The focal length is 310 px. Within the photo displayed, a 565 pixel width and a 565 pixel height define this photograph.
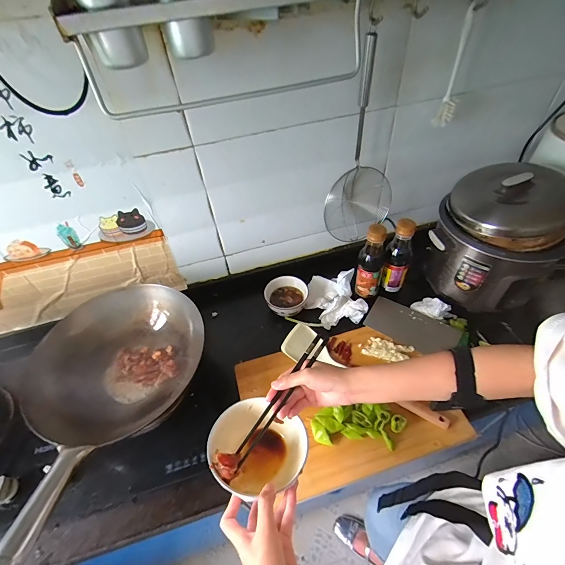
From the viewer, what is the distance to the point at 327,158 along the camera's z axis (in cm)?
74.6

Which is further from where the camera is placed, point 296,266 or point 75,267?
point 296,266

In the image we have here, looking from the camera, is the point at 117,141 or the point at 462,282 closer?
the point at 117,141

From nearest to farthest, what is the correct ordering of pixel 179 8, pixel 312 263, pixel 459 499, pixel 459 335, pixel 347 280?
pixel 179 8 → pixel 459 499 → pixel 459 335 → pixel 347 280 → pixel 312 263

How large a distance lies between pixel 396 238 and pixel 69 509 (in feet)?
2.905

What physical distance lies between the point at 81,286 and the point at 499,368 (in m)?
0.899

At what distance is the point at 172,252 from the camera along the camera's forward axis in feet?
2.706

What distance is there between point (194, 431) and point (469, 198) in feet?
2.868

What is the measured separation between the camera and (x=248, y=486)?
0.446 metres

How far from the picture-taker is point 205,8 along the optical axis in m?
0.403

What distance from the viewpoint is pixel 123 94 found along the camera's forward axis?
549 millimetres

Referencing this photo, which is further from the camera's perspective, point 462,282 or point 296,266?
point 296,266

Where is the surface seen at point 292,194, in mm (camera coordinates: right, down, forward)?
(27, -229, 821)

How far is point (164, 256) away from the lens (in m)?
0.821

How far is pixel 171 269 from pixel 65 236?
253 mm

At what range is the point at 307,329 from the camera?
77.3cm

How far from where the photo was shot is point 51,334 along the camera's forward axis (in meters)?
0.614

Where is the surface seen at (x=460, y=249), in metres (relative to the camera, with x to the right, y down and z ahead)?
(0.420, -0.077, 0.742)

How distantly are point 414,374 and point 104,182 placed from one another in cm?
67.6

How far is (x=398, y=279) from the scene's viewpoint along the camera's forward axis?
832 millimetres

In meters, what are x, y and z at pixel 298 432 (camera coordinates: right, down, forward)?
(0.025, 0.229, 0.481)

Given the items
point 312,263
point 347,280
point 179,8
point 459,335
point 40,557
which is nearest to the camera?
point 179,8

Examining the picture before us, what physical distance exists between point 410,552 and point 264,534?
226mm
